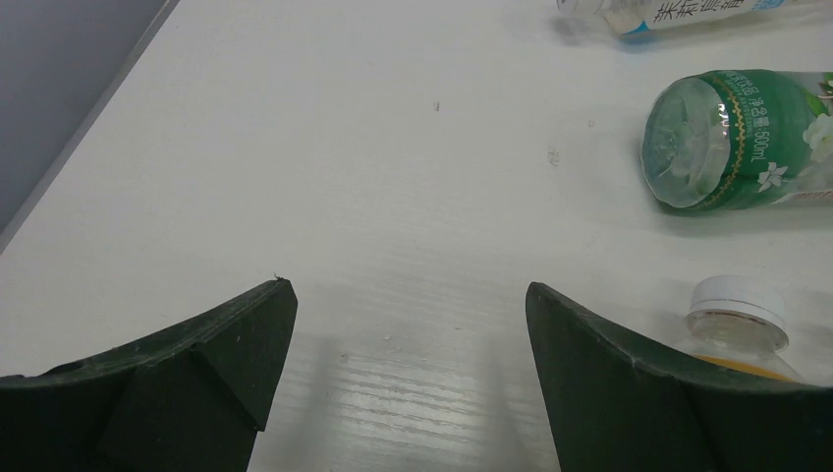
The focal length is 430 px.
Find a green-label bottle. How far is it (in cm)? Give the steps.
Location: (739, 128)
Endpoints: (737, 71), (737, 208)
Size in pixels = 208 - 71 = 137 px
True size ≈ 6.0 cm
Distance from the camera = focal length * true size / size in pixels = 430 * 6.0 / 137 = 18.8 cm
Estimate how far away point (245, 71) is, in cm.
26.7
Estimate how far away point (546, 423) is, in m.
0.18
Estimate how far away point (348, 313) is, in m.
0.20
